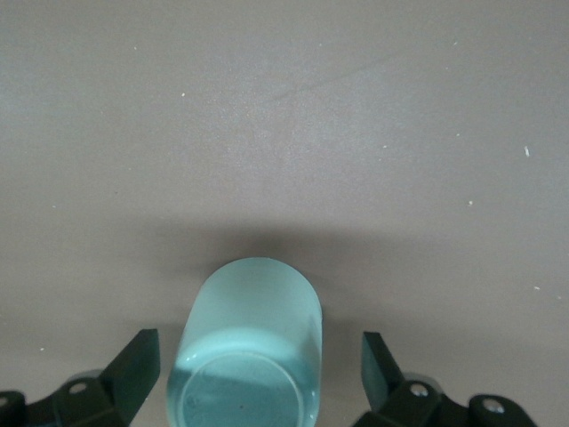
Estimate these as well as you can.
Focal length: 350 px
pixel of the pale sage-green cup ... (258, 310)
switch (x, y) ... Not in frame
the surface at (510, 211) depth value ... 7.7in
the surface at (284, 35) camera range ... 7.5in
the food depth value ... Not in frame
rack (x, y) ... Not in view
